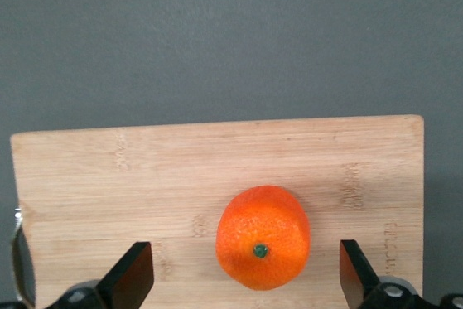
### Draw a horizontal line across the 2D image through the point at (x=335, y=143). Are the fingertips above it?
nope

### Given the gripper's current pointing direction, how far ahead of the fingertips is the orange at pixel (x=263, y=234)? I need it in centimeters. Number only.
4.0

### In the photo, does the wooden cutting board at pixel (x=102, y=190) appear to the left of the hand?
yep

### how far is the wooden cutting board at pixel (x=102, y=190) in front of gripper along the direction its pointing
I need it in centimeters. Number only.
9.8

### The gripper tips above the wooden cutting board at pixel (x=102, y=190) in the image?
nope

